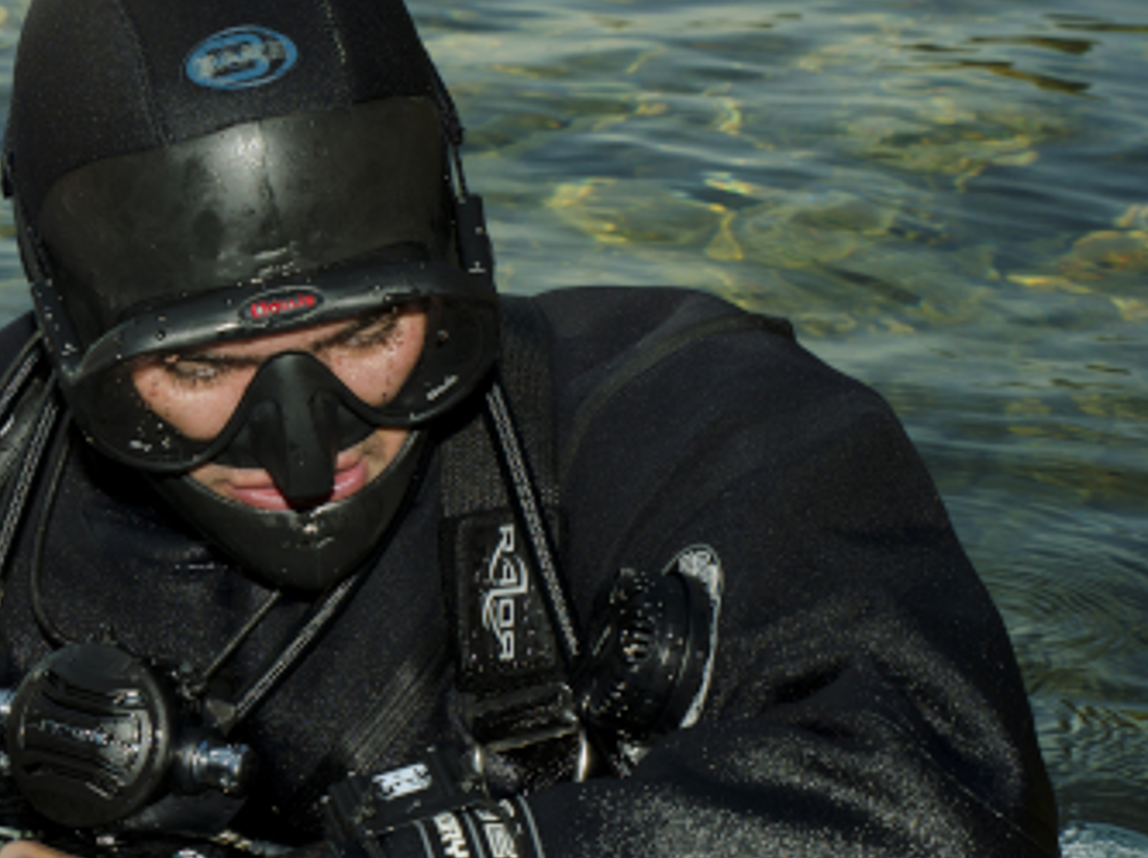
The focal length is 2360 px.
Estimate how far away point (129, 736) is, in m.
3.05
